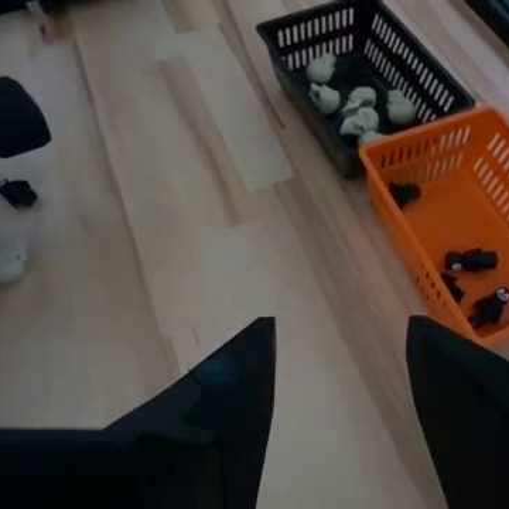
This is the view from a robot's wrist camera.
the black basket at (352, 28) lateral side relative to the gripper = right
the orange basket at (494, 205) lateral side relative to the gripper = right
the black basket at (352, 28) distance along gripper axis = 37 cm
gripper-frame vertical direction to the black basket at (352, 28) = up
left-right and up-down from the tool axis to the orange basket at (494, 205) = right 14 cm; down 3 cm
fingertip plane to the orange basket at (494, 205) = 25 cm
